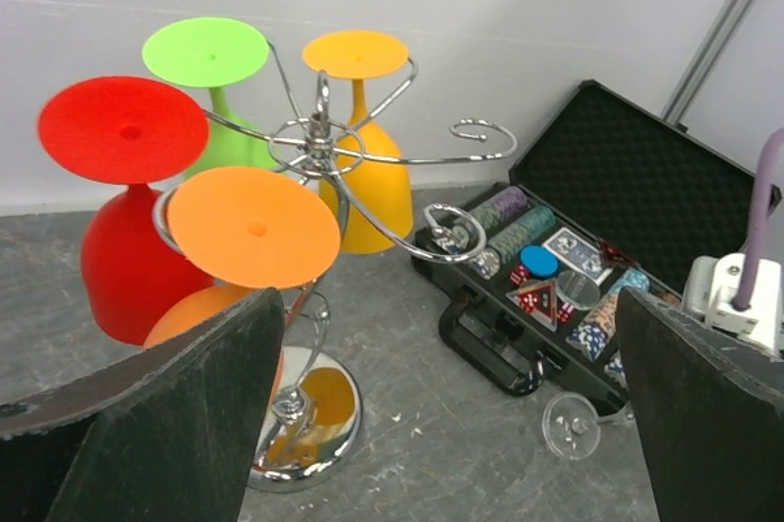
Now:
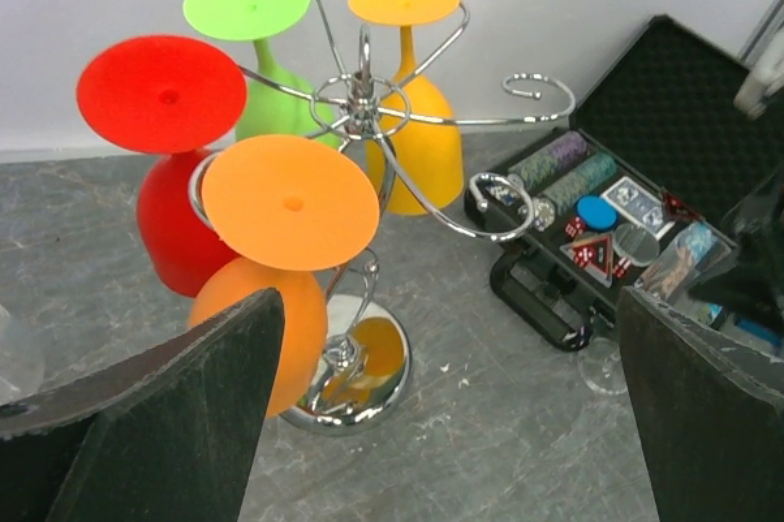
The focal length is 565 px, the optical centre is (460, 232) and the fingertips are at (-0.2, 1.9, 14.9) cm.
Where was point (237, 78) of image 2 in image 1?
[199, 118]
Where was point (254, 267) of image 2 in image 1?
[212, 300]
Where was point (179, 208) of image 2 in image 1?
[130, 246]
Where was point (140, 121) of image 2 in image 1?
[102, 154]
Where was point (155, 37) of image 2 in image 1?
[118, 77]
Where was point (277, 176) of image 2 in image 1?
[242, 204]
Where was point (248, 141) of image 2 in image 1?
[213, 170]
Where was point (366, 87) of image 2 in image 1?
[324, 128]
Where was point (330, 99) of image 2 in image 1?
[287, 140]
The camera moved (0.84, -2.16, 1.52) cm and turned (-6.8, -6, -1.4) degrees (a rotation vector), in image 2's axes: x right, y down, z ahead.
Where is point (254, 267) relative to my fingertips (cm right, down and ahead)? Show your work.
Same point in image 1: (212, 300)
Lens distortion: small
Corrected for the turn = (212, 300) rotated by (6.8, 6, 1.4) degrees = (280, 226)
Shift in y = 226 - 267 = -41 px
Pixels from centre = 226 - 232 = -6 px
Depth = (focal length · move down - pixels from centre · move ahead) / shift = (565 · (-2.16) - (-6) · 1.52) / (-41) = (-1220.4 - (-9.12)) / (-41) = -1211.28 / (-41) = 29.5 cm
Right of the camera = (x - centre x) · depth / focal length = (254 - 460) · 29.5 / 565 = -10.8 cm
Down from the camera = (y - centre y) · depth / focal length = (267 - 232) · 29.5 / 565 = 1.8 cm
Offset = (right, down, depth) - fingertips = (-10.8, 1.8, 29.5) - (-0.2, 1.9, 14.9) = (-10.6, -0.1, 14.6) cm
Between the fingers? no
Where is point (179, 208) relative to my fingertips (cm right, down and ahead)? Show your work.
Same point in image 1: (130, 246)
Lens distortion: small
Corrected for the turn = (130, 246) rotated by (6.8, 6, 1.4) degrees = (204, 173)
Shift in y = 173 - 208 = -35 px
Pixels from centre = 173 - 232 = -59 px
Depth = (focal length · move down - pixels from centre · move ahead) / shift = (565 · (-2.16) - (-59) · 1.52) / (-35) = (-1220.4 - (-89.68)) / (-35) = -1130.72 / (-35) = 32.3 cm
Right of the camera = (x - centre x) · depth / focal length = (179 - 460) · 32.3 / 565 = -16.1 cm
Down from the camera = (y - centre y) · depth / focal length = (208 - 232) · 32.3 / 565 = -1.4 cm
Offset = (right, down, depth) - fingertips = (-16.1, -1.4, 32.3) - (-0.2, 1.9, 14.9) = (-15.9, -3.3, 17.4) cm
Between the fingers? no
